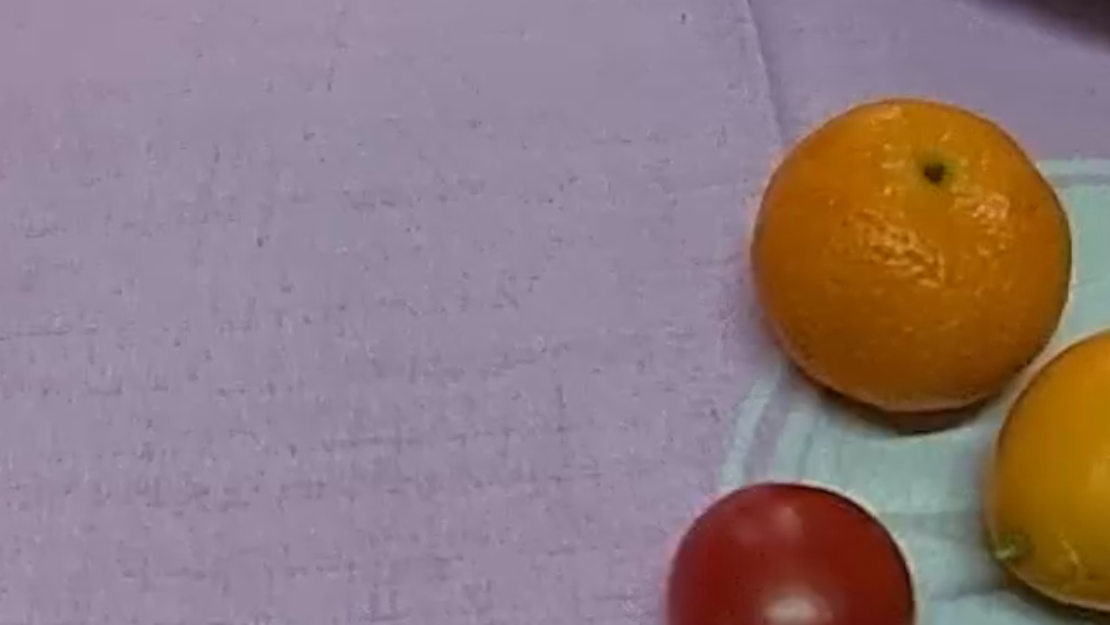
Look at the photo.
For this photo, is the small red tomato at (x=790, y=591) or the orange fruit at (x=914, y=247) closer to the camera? the small red tomato
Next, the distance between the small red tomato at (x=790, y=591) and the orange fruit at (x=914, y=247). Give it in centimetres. 4.7 cm
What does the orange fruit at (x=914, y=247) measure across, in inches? 1.7 in
